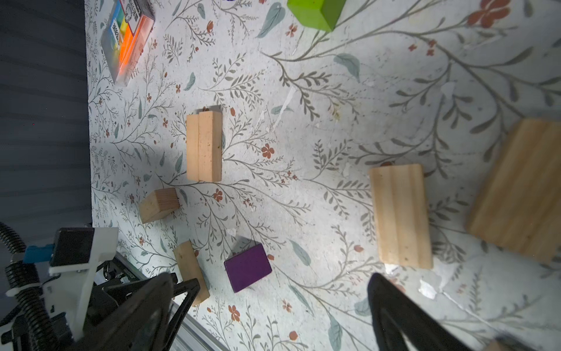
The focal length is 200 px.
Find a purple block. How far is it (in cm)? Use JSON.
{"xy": [248, 266], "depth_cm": 19.8}
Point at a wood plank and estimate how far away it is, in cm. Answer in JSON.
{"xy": [396, 182], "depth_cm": 12.4}
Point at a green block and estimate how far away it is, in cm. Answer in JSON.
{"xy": [318, 13], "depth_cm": 13.6}
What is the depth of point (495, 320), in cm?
11.3
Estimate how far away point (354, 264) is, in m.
0.155
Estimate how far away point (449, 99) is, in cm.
11.9
